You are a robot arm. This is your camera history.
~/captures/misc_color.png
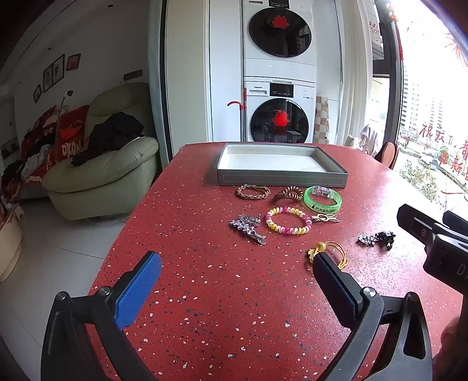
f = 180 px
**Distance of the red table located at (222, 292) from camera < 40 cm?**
Yes

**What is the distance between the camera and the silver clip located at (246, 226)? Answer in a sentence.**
The depth is 25.3 cm.

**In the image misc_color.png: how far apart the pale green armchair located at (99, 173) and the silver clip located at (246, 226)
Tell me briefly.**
approx 103.8 cm

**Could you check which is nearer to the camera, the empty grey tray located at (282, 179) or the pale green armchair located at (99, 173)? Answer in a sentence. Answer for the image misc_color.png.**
Pretty sure it's the empty grey tray.

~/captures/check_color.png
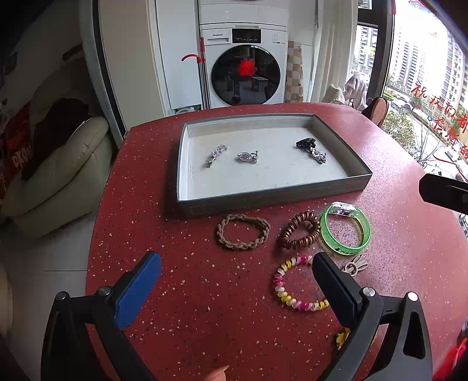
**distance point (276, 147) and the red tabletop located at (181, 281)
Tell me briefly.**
About 27.1 cm apart.

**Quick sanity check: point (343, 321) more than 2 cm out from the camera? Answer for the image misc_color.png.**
Yes

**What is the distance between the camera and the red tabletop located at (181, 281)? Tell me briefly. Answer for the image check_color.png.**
Close to 17.6 cm.

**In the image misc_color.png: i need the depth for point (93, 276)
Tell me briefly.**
Roughly 71.7 cm.

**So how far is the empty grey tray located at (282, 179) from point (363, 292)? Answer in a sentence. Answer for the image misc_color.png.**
It's about 30.9 cm.

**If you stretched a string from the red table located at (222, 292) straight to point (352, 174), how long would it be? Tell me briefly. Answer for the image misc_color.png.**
45.9 cm or so.

